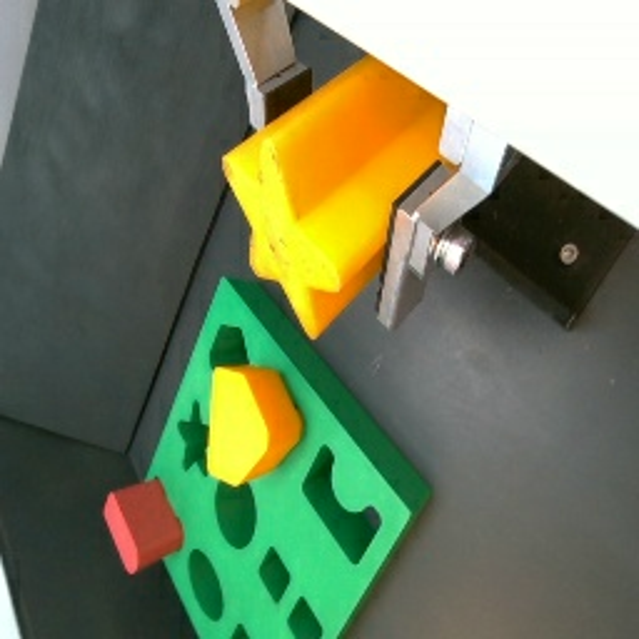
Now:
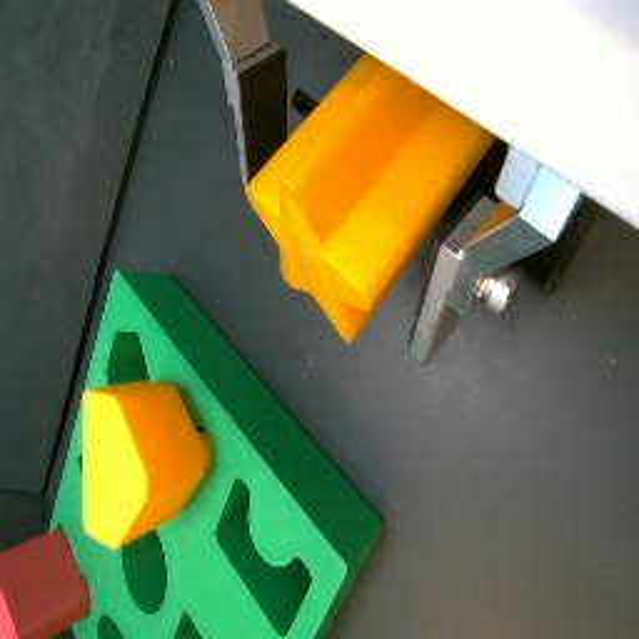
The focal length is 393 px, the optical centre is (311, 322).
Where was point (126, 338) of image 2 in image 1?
[228, 330]
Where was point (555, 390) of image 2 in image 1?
[569, 399]
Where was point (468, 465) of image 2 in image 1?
[500, 450]
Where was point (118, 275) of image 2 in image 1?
[224, 280]
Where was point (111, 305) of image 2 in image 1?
[217, 302]
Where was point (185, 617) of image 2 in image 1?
[271, 551]
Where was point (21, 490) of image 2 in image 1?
[109, 448]
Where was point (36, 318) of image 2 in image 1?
[138, 306]
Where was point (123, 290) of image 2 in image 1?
[228, 292]
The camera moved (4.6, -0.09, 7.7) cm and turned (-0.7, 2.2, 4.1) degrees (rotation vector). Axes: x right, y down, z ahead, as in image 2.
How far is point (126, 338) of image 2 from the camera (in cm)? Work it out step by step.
In image 1: (228, 330)
Lens distortion: small
With the camera's turn undone = (228, 330) rotated by (0.7, -2.2, -4.1) degrees = (213, 332)
Shift in x = 213 - 126 = 87 px
Pixels from centre = 213 - 311 = -98 px
Depth = (focal length · move right - pixels from centre · move ahead) / shift = (393 · 4.6 - (-98) · 7.7) / 87 = (1807.8 - (-754.6)) / 87 = 2562.4 / 87 = 29.5 cm
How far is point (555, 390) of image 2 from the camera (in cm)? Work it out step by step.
In image 1: (569, 399)
Lens distortion: small, but non-square pixels can throw off triangulation
Depth ≈ 18.7 cm
